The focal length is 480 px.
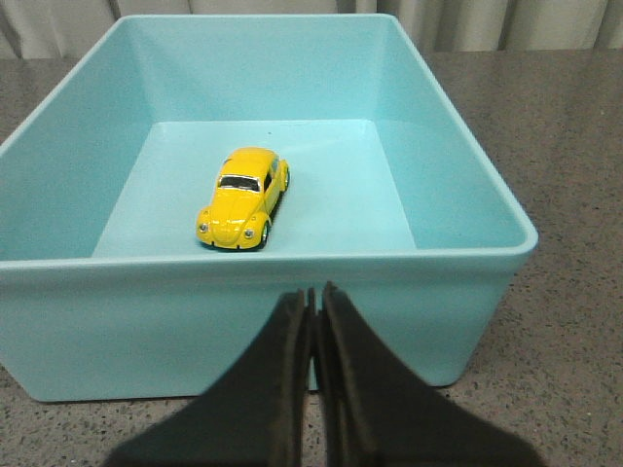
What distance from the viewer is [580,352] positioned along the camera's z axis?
265mm

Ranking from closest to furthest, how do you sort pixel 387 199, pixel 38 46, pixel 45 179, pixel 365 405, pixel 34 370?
1. pixel 365 405
2. pixel 34 370
3. pixel 45 179
4. pixel 387 199
5. pixel 38 46

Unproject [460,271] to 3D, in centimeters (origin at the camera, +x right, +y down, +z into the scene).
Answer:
(5.7, 2.3, 18.4)

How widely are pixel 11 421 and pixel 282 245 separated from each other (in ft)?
0.580

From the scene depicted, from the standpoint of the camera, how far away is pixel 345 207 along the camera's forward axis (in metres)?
0.364

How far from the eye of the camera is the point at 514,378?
0.252m

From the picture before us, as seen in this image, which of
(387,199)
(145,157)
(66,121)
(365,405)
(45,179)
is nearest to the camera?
(365,405)

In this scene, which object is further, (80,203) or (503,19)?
(503,19)

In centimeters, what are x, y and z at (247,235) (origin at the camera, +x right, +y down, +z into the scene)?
(-4.2, 1.6, 31.4)

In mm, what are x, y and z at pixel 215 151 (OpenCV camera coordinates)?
(-87, -55, 431)

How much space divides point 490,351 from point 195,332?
0.162m

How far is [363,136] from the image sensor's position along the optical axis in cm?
45.3

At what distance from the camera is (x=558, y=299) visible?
296mm

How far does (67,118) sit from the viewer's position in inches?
11.79

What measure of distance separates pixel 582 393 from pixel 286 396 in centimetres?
23.3

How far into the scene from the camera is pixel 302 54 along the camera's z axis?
0.439 m

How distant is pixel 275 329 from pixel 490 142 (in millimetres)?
406

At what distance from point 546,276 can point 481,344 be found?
7.8 centimetres

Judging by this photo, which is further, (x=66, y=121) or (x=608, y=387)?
(x=66, y=121)

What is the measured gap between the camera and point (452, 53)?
0.650m

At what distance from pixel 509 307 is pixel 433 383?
7.9 centimetres

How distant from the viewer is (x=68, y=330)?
0.198 m
